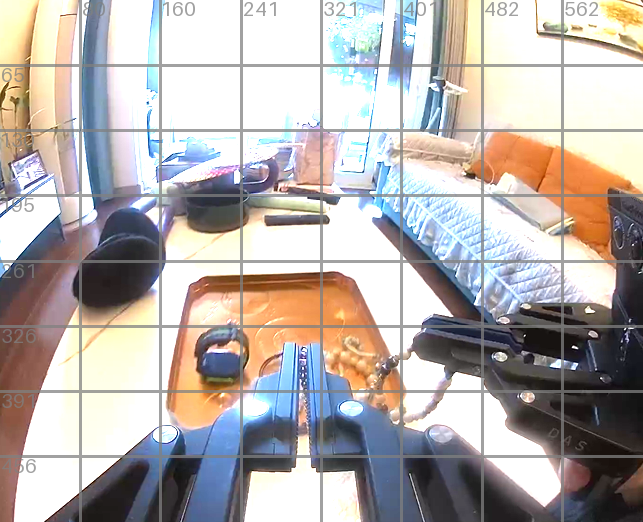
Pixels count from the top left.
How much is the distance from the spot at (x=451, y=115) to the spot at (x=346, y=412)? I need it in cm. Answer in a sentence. I'd say 256 centimeters.
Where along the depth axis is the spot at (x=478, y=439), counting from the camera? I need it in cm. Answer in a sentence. I'd say 25 centimeters.
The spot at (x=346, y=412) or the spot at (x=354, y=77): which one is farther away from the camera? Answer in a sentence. The spot at (x=354, y=77) is the more distant one.
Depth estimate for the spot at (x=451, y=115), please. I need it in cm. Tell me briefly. About 203 centimeters.
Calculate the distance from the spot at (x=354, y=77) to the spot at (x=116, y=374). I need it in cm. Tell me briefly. roughly 251 centimeters
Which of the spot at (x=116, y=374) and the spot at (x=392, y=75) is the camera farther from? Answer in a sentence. The spot at (x=392, y=75) is further.
